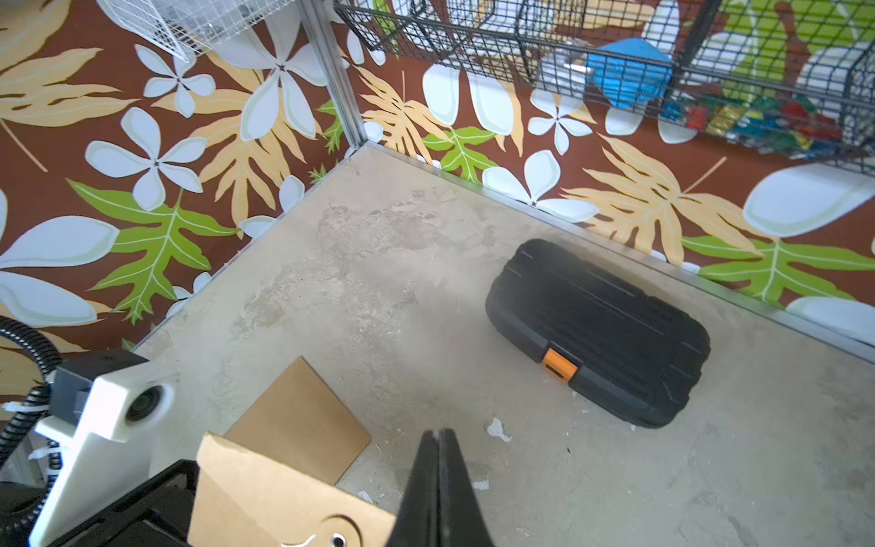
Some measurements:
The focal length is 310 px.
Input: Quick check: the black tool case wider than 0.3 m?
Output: No.
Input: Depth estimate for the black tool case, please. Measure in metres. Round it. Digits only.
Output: 0.40
